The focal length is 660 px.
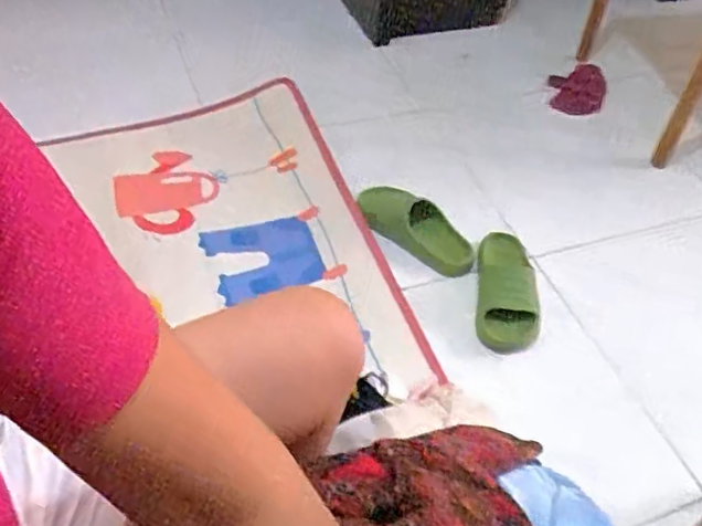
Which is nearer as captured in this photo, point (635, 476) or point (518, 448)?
point (518, 448)

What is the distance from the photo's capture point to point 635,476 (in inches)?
39.62

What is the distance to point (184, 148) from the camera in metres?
1.333

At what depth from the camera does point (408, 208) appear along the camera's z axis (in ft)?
3.992

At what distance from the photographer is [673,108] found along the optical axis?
4.755ft

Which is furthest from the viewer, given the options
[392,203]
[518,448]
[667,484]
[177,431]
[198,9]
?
[198,9]

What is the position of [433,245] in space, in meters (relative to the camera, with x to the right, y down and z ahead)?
(0.147, -0.031, 1.188)

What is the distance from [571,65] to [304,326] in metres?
1.110

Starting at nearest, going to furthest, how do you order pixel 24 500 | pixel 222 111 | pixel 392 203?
pixel 24 500, pixel 392 203, pixel 222 111

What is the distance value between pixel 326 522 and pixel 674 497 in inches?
30.86

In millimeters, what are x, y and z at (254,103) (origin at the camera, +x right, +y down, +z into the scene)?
(-197, -325, 1354)

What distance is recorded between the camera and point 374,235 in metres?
1.228

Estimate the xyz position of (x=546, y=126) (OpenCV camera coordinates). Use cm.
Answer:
(47.0, -32.7, 159.1)

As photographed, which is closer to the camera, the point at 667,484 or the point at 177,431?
the point at 177,431

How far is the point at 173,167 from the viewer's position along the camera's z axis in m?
1.312

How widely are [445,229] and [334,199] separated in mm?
217

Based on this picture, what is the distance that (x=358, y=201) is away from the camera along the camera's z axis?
4.119 ft

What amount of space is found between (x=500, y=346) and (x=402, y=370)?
0.551 feet

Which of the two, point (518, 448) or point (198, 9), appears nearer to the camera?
point (518, 448)

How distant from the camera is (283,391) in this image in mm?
609

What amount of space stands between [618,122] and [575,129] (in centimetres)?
9.3

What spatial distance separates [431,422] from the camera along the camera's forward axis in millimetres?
855

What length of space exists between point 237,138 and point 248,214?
0.181m
